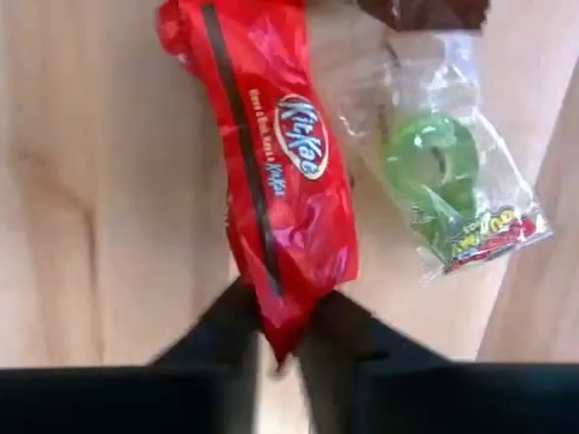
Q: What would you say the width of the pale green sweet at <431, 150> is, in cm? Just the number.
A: 2.3
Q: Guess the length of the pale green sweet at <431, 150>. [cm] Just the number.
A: 3.5
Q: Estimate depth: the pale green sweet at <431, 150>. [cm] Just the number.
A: 11.2
